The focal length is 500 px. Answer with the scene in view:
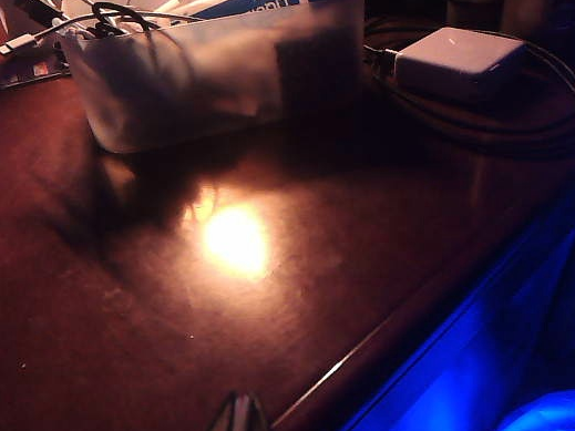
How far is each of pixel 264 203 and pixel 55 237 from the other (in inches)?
4.93

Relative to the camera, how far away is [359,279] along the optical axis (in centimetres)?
25.6

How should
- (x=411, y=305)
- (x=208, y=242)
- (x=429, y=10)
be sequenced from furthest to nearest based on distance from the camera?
(x=429, y=10) → (x=208, y=242) → (x=411, y=305)

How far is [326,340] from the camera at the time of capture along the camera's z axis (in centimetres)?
22.8

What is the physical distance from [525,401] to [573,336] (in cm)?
14.8

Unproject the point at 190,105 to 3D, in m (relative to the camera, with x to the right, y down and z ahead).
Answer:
(-0.071, -0.080, 0.365)

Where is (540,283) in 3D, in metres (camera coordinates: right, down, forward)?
(0.389, 0.104, 0.781)

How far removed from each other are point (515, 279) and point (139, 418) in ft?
0.710

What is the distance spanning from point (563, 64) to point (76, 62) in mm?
372

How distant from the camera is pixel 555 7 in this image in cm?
42.1

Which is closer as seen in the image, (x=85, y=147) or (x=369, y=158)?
(x=369, y=158)

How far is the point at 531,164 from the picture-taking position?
324mm

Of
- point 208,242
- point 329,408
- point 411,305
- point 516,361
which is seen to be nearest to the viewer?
point 329,408

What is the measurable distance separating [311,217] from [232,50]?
13.9 cm

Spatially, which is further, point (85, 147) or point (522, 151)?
point (85, 147)

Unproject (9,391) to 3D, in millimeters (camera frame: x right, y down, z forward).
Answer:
(-120, 76, 220)

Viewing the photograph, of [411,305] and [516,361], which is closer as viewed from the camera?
[411,305]

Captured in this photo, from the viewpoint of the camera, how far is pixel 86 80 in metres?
0.343

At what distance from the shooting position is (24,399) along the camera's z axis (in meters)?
0.216

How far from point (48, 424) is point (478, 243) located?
22.1 centimetres

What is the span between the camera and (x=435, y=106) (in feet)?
1.280

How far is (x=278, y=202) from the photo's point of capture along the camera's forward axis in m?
0.312

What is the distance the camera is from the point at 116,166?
36.0cm
